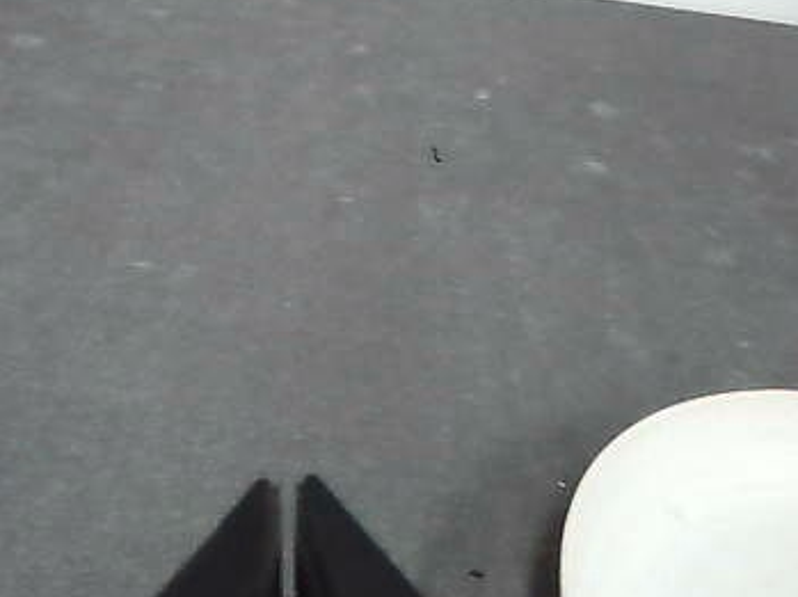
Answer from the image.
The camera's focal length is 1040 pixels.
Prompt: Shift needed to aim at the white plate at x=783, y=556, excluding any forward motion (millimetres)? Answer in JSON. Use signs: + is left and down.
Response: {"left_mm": -139, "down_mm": 112}

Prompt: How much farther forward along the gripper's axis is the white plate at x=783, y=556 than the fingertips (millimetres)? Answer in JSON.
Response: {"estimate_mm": 144}

